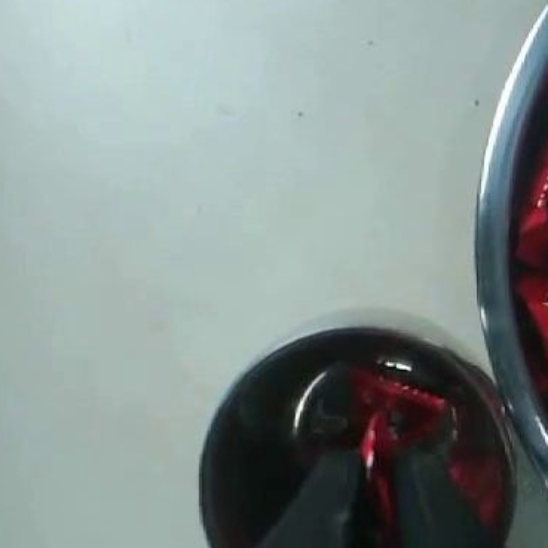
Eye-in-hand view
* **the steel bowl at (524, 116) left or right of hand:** Right
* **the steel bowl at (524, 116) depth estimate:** 0.194 m
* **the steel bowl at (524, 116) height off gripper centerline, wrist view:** Up by 0.051 m
